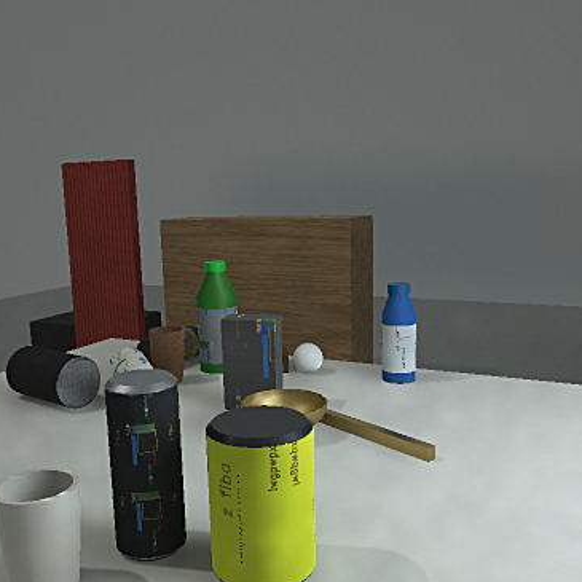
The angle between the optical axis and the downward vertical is 81 degrees.
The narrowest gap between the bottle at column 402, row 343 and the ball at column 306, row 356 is 87 mm.
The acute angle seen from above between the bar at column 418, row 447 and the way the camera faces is 40 degrees.
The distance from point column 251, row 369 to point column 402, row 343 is 221 mm.
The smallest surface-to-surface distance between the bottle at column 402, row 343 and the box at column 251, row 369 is 162 mm.
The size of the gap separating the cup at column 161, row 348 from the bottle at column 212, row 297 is 37 mm.
